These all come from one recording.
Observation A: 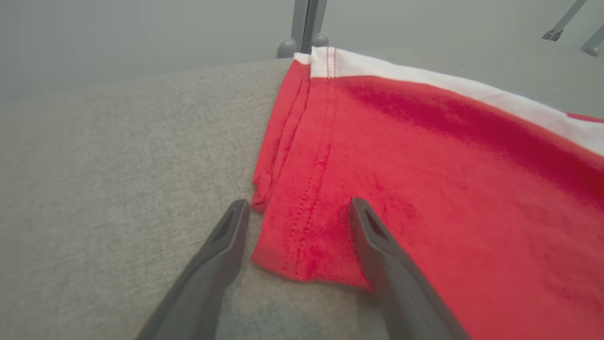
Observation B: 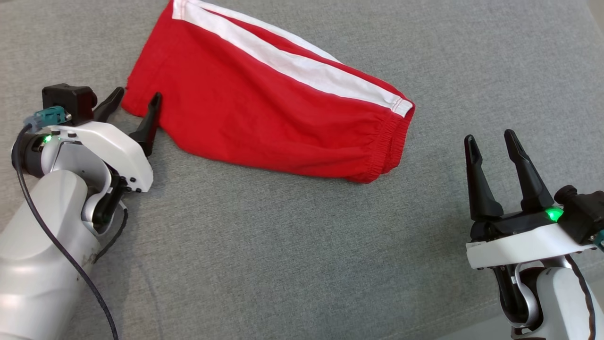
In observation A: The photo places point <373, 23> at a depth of 56.5 centimeters.
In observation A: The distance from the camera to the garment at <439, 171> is 12.8 centimeters.
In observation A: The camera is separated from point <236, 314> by 8.4 centimeters.
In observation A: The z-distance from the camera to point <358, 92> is 16.2 centimeters.
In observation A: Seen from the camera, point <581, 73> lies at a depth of 30.1 centimeters.
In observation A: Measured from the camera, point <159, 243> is 9.8 centimeters away.
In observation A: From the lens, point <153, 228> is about 10.2 centimeters away.
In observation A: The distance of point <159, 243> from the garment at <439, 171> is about 13.3 centimeters.
